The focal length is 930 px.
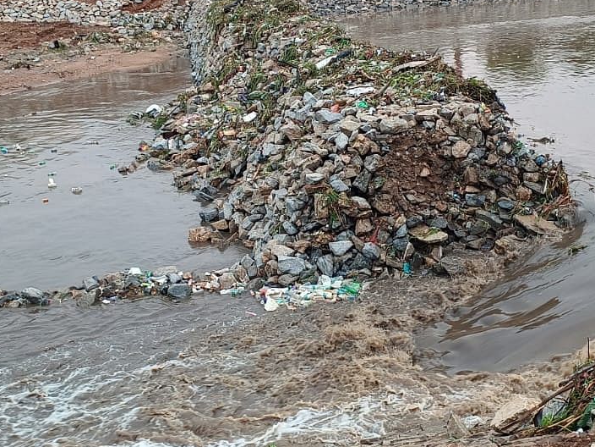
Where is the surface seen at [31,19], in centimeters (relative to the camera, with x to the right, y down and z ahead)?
(-865, -663, 3043)

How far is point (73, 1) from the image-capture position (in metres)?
31.6

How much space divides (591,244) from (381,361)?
341 centimetres

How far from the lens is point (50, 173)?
1488 cm

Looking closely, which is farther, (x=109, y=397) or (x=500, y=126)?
(x=500, y=126)

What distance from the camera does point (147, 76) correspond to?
23.2 metres

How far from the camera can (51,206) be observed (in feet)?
42.9

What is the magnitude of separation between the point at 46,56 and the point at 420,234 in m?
18.6

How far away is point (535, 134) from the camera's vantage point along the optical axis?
48.4 feet

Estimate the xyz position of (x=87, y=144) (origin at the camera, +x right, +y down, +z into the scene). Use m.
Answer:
(-3.74, -1.41, 16.68)

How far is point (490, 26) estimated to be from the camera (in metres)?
28.1

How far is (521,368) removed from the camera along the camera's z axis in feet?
25.2

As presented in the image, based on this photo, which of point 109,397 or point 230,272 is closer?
point 109,397

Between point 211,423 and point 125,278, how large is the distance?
315 centimetres

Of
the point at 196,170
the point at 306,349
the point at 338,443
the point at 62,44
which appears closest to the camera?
the point at 338,443

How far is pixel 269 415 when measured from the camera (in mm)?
7239

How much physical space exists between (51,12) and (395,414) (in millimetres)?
26968

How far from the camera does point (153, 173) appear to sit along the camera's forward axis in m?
14.5

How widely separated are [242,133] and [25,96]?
9.53 meters

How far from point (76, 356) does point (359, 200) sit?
10.8ft

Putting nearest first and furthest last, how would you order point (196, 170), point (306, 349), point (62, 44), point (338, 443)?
point (338, 443) < point (306, 349) < point (196, 170) < point (62, 44)

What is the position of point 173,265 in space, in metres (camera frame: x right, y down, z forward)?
(-1.41, 0.48, 10.70)

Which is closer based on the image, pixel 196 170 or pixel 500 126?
pixel 500 126
